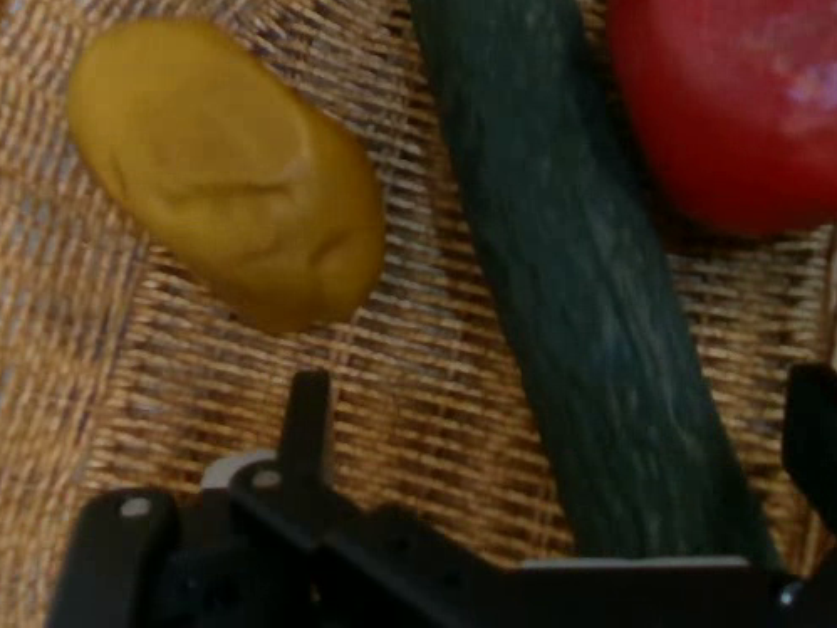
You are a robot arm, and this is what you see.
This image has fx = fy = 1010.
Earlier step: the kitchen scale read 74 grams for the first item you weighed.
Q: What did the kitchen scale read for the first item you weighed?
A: 74 grams
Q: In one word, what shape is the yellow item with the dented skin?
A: Oval
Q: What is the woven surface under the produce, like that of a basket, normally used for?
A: A woven basket is normally used for holding or carrying things such as food.
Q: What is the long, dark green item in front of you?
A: A cucumber
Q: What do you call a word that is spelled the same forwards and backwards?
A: A word spelled the same forwards and backwards is called a palindrome.
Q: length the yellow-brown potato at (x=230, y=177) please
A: Roughly 3.5 inches.
